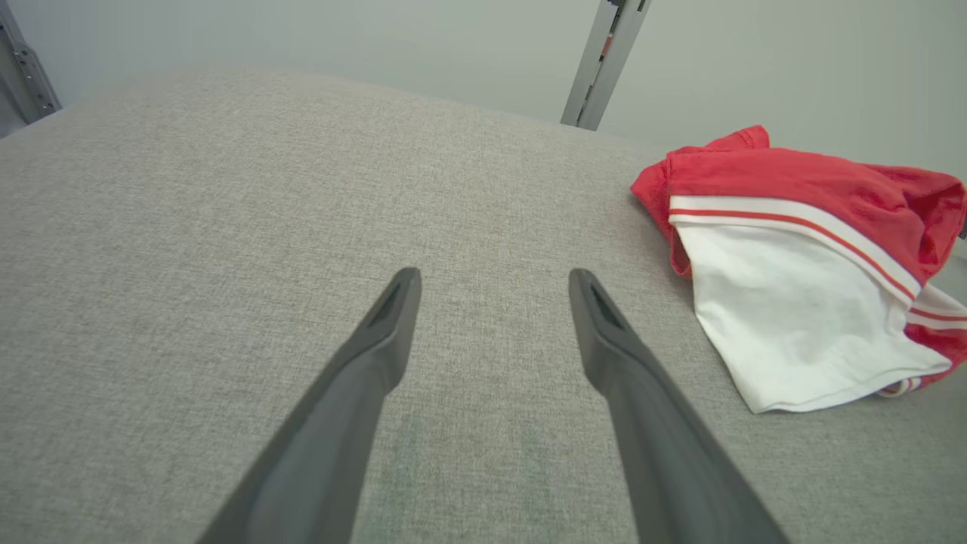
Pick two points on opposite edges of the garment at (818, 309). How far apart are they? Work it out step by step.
Real size: about 15.1 cm
Edge pixels: (791, 150), (835, 404)
Size in pixels = sqrt((835 - 791)^2 + (404 - 150)^2) = 258 px
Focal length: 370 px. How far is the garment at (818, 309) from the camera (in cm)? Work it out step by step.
Depth = focal length * real size / size in pixels = 370 * 15.1 / 258 = 21.7 cm
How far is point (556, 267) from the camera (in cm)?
21.7
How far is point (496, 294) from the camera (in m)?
0.19
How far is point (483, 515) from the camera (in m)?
0.13
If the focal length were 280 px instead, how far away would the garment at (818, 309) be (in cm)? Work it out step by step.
Depth = focal length * real size / size in pixels = 280 * 15.1 / 258 = 16.4 cm
